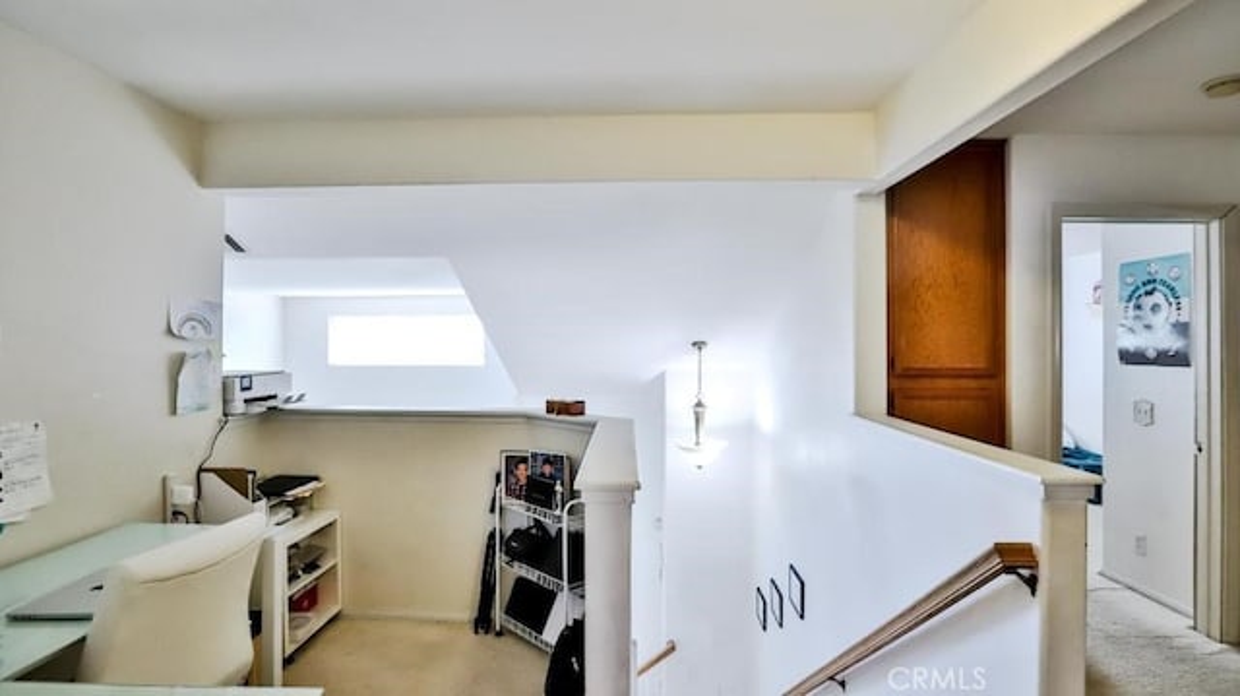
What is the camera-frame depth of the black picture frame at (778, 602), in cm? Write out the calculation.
Edge pixels: (775, 581), (781, 627)
True size parallel to the image plane ≈ 32.3 cm
Size in pixels = √((781 - 775)² + (627 - 581)²) = 46 px
Focal length ≈ 570 px
Depth = focal length · true size / size in pixels = 570 · 32.3 / 46 = 400.2 cm
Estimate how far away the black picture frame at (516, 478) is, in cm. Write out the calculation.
Edge pixels: (515, 450), (514, 498)
True size parallel to the image plane ≈ 27.7 cm
Size in pixels = √((515 - 514)² + (498 - 450)²) = 48 px
Depth = focal length · true size / size in pixels = 570 · 27.7 / 48 = 328.9 cm
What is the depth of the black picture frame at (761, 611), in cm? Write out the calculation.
Edge pixels: (761, 587), (762, 631)
True size parallel to the image plane ≈ 33.4 cm
Size in pixels = √((762 - 761)² + (631 - 587)²) = 44 px
Depth = focal length · true size / size in pixels = 570 · 33.4 / 44 = 432.7 cm
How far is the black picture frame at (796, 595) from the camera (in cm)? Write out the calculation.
Edge pixels: (796, 567), (797, 618)
True size parallel to the image plane ≈ 30.7 cm
Size in pixels = √((797 - 796)² + (618 - 567)²) = 51 px
Depth = focal length · true size / size in pixels = 570 · 30.7 / 51 = 343.1 cm
